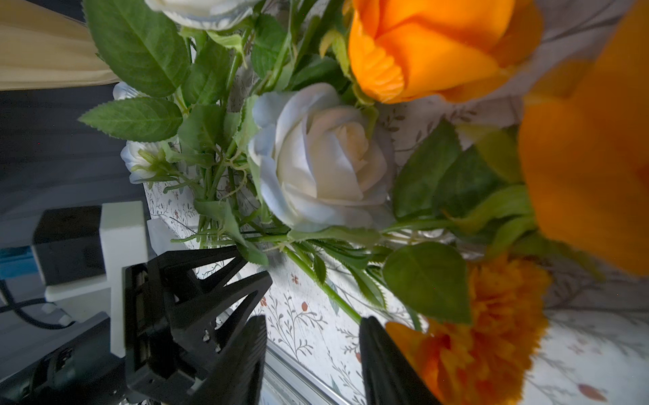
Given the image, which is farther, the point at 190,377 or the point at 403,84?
the point at 190,377

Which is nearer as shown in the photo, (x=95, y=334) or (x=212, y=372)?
(x=212, y=372)

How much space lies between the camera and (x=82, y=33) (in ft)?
0.997

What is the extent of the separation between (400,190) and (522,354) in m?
0.073

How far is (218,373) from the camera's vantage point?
0.223 ft

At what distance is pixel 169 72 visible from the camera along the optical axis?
0.464 ft

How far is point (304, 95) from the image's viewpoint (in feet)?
0.330

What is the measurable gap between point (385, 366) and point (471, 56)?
0.085 meters

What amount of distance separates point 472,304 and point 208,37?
19.4 centimetres

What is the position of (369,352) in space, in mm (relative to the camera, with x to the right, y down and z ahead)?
(17, 46, 73)

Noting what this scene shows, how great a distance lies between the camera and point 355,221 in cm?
10.2

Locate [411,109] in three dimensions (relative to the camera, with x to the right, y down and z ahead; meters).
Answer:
(0.050, -0.043, 0.119)

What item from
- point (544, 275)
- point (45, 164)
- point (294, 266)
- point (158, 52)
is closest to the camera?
point (544, 275)

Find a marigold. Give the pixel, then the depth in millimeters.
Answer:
[491, 316], 85 millimeters

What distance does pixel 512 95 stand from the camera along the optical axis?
92 mm

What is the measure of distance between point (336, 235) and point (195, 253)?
6.62 inches

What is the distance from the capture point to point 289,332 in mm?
247

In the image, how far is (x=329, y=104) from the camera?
0.347ft
